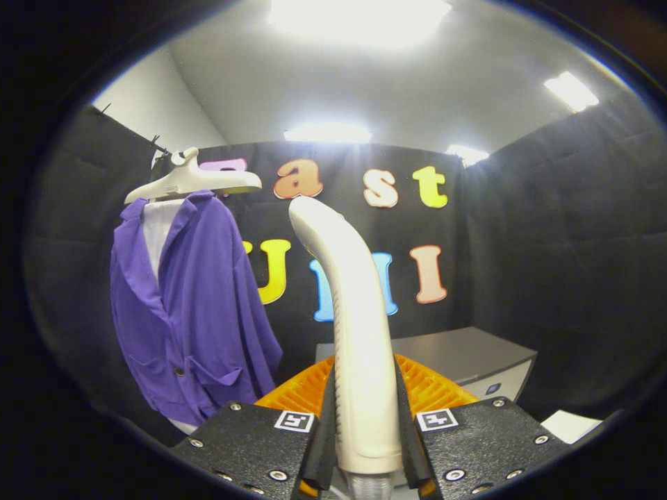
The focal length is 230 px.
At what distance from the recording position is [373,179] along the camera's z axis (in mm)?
1051

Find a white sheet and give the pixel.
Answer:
(570, 423)

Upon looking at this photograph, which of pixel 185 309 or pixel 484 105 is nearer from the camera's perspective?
pixel 185 309

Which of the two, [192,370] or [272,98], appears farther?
[272,98]

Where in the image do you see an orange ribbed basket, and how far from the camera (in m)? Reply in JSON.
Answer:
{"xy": [427, 389], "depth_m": 0.081}

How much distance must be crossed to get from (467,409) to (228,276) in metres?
0.387

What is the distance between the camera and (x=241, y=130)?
8.764ft

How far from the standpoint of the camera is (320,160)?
104.8 centimetres

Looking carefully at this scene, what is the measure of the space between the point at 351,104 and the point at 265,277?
2.558 meters

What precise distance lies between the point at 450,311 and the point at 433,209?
0.585 metres

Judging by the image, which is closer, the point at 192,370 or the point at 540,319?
the point at 192,370

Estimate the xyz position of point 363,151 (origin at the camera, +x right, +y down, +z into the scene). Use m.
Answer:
(0.142, -0.593, 1.087)

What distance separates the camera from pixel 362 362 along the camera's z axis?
0.092 meters

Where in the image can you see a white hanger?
[190, 180]

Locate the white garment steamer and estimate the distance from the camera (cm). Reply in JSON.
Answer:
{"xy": [358, 326], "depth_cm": 10.6}

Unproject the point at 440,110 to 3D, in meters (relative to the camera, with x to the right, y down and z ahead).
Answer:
(1.239, -2.028, 2.087)

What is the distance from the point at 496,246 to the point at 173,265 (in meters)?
1.172

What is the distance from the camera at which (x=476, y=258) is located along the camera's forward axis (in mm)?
954

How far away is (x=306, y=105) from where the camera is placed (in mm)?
2242

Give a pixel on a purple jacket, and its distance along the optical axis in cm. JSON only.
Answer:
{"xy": [190, 319], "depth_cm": 31.7}

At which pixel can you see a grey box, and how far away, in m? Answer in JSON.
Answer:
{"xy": [469, 357], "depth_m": 0.398}

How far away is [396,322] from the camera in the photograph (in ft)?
2.978

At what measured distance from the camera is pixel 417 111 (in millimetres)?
2201
